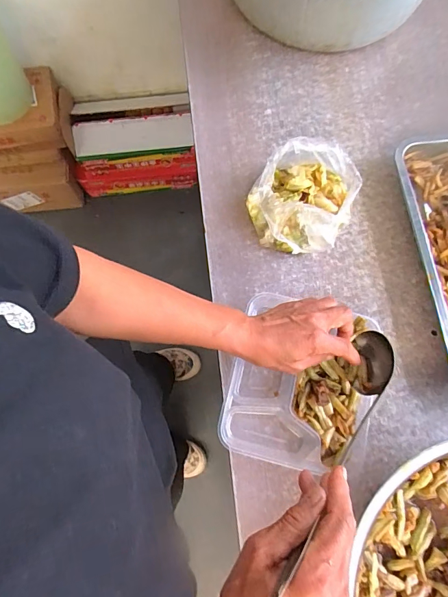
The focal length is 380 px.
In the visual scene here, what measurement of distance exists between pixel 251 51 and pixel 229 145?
0.199 m

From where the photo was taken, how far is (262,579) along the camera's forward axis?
25.0 centimetres

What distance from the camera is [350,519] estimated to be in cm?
26.2

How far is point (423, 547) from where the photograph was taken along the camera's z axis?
1.420 ft

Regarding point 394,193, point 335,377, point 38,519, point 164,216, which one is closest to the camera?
point 38,519

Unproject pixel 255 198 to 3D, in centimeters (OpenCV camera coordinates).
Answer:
(4.7, -14.7, 56.4)

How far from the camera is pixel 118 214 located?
4.854ft

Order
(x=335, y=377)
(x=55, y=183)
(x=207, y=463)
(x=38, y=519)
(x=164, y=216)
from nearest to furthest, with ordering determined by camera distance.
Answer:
(x=38, y=519)
(x=335, y=377)
(x=207, y=463)
(x=55, y=183)
(x=164, y=216)

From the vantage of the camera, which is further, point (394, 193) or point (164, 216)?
point (164, 216)

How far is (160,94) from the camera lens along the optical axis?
1.332m

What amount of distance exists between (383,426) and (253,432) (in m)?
0.174

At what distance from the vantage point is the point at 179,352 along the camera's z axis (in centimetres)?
124.6

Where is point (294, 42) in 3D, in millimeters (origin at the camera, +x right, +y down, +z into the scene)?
(122, -440, 656)

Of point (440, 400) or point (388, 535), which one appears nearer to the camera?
point (388, 535)

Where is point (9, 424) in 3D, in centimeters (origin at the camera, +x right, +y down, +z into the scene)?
(-9.7, 5.7, 17.3)

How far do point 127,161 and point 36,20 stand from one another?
16.93 inches

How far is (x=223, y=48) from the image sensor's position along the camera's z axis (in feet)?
2.294

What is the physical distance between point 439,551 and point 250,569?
308 mm

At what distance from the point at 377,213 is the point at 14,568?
60.1 centimetres

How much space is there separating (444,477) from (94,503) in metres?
0.425

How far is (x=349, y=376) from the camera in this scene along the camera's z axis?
0.491 metres

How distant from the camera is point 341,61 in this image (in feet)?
2.208
